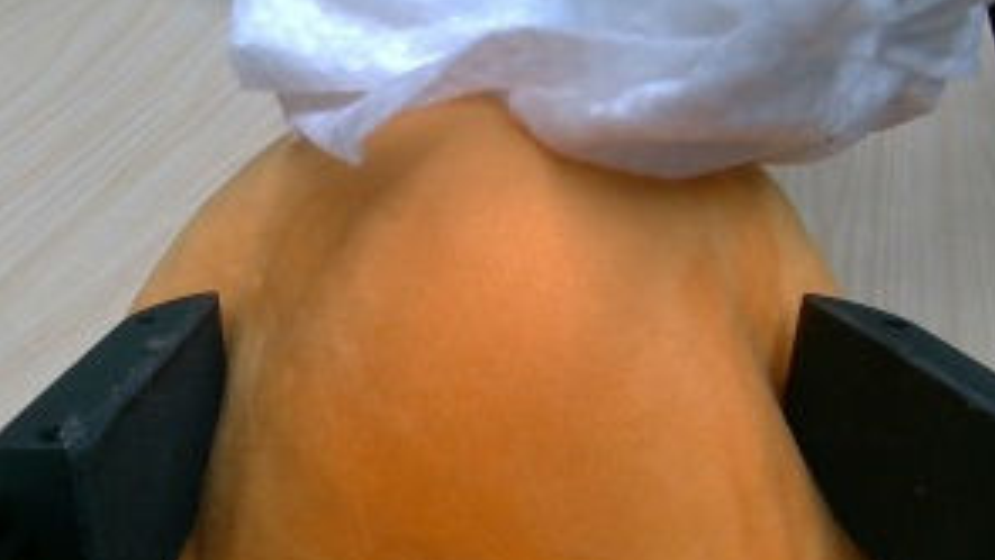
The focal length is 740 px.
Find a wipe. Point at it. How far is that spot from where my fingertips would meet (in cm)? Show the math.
Where the fingertips would meet: pixel (504, 335), depth ≈ 11.4 cm
Wipe: pixel (703, 25), depth ≈ 8.6 cm
Ahead = object depth - fingertip depth = 8.6 - 11.4 = -2.8 cm
Right of the fingertips ≈ 2.1 cm
Down from the fingertips ≈ -3.8 cm
Straight-line distance = √(ahead² + right² + down²) = √((-2.8)² + 2.1² + (-3.8)²) = 5.2 cm
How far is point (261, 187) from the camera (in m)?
0.108
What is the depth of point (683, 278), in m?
0.089
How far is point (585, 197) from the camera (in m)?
0.090
